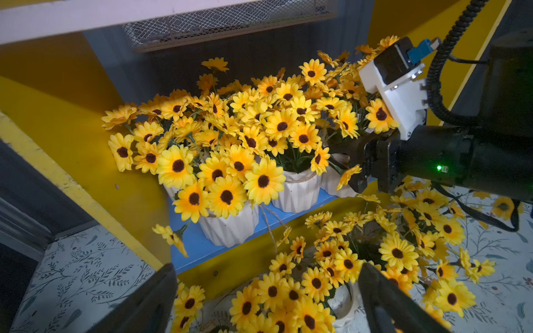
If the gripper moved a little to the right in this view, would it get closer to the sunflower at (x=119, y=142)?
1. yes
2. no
2

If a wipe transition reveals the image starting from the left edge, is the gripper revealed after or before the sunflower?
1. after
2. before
1

